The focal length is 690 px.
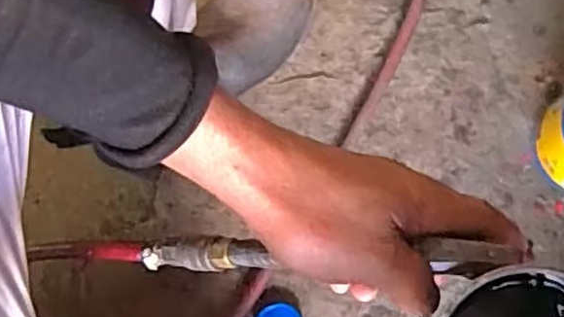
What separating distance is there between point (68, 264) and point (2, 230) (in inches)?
14.44

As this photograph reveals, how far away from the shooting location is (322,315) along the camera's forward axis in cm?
67.0

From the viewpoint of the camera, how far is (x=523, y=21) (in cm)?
69.4

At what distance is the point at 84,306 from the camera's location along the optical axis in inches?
28.40

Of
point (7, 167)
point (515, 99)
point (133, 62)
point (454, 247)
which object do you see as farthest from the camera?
point (515, 99)

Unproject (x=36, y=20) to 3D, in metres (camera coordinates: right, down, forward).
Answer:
(-0.092, -0.052, 0.269)

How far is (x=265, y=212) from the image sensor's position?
0.290 metres

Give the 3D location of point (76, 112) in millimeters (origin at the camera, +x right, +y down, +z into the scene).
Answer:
(-84, -19, 294)

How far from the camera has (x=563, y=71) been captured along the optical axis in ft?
2.231

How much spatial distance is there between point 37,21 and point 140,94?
0.046m

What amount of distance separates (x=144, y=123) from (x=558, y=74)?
525 millimetres

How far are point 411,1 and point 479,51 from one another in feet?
0.286

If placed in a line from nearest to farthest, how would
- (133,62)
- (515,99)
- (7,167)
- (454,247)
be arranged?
(133,62) → (454,247) → (7,167) → (515,99)

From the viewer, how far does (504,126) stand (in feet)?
2.237

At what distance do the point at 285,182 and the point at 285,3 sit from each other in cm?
43.5

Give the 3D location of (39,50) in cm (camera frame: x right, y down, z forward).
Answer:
(-9.2, -4.1, 27.1)

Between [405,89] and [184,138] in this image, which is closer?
[184,138]

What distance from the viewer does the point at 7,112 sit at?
0.369m

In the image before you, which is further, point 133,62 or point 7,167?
point 7,167

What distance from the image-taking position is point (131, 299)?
70.8 centimetres

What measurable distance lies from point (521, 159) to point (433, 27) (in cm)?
16.4

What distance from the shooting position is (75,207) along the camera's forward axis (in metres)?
0.728
